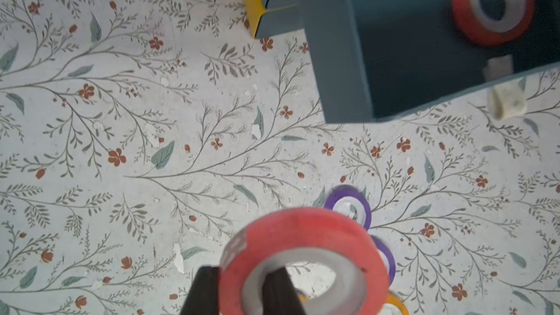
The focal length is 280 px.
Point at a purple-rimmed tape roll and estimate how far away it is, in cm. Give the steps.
Location: (345, 199)
Edge pixels: (330, 193), (370, 214)
Size in the image = √((370 - 330)² + (214 - 193)²) = 45 px
True size ≈ 5.0 cm
Depth = focal length · true size / size in the image = 280 · 5.0 / 45 = 31.1 cm
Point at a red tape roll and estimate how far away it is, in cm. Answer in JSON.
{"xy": [470, 24], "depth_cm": 18.0}
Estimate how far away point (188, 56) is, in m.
0.324
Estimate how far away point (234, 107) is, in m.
0.323
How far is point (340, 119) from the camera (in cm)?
15.0
